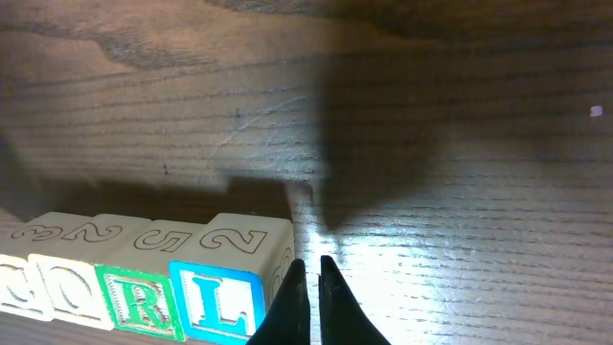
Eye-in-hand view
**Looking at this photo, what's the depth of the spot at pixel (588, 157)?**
81 mm

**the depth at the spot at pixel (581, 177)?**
83 mm

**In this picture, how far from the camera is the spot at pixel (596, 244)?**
87 mm

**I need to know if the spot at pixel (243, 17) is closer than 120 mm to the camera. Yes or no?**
Yes

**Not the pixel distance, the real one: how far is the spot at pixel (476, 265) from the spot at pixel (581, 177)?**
38 mm

